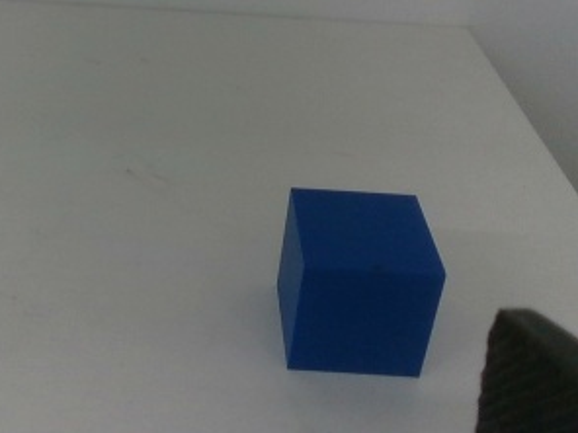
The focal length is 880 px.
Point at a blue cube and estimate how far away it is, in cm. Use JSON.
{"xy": [362, 275], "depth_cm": 31.4}
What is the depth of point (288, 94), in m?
0.55
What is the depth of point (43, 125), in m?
0.49
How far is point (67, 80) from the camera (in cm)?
54.0
